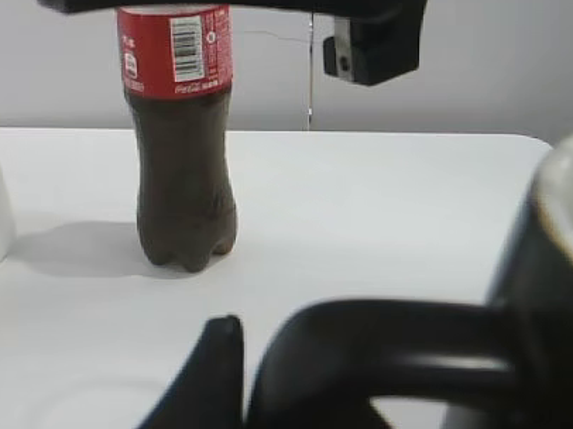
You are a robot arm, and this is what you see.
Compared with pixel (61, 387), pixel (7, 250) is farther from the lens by 9.6 centimeters.
